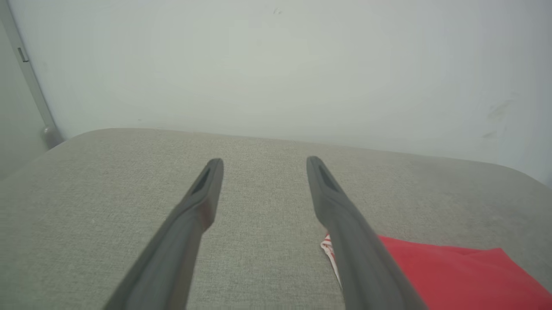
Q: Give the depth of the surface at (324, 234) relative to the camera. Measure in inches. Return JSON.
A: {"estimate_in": 10.1}
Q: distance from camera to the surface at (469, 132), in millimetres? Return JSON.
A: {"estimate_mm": 672}
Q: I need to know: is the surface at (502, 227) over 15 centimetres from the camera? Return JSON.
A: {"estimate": true}
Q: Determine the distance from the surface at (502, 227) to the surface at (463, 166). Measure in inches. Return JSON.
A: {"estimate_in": 8.1}
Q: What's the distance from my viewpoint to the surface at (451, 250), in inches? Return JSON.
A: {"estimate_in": 9.9}
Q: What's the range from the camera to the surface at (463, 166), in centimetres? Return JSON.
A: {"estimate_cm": 47.0}
